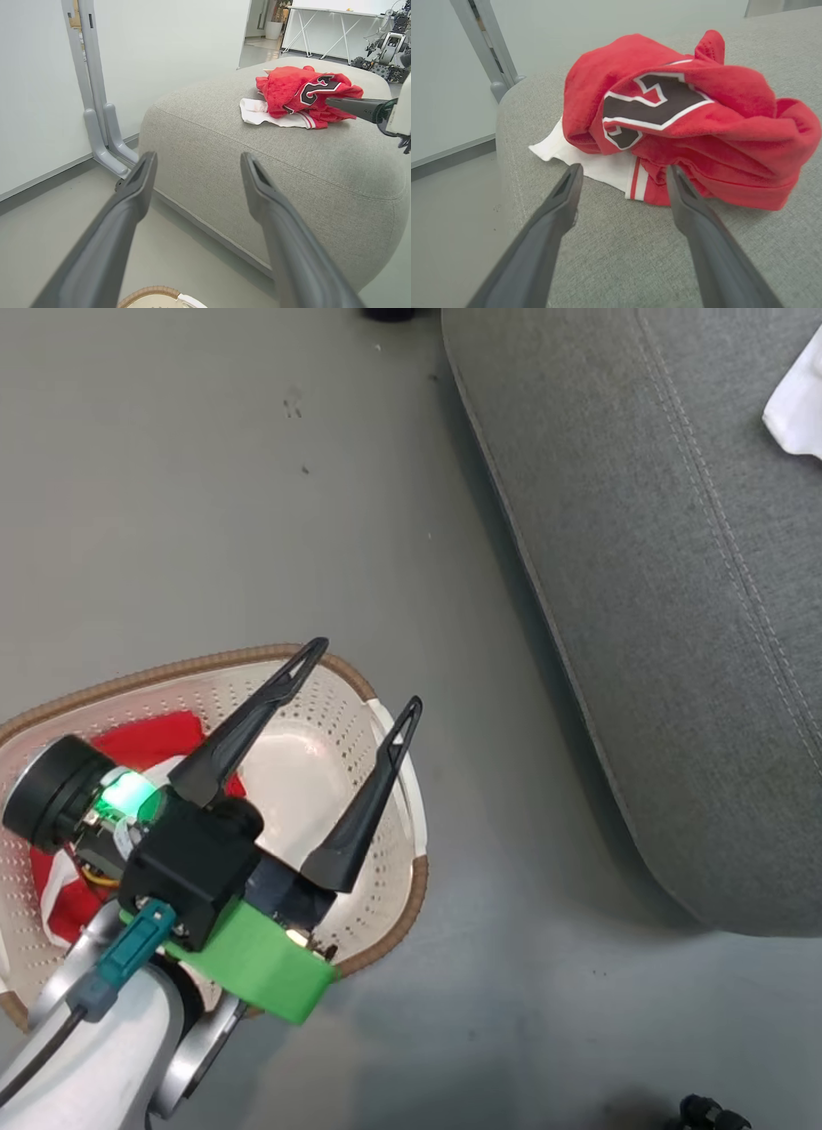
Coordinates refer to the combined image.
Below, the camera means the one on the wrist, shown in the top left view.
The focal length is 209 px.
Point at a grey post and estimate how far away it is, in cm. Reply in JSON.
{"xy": [98, 107], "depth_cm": 67.7}
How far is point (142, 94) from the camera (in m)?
0.804
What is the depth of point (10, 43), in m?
0.442
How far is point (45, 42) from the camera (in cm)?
49.6
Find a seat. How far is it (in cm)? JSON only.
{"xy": [282, 171], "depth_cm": 33.7}
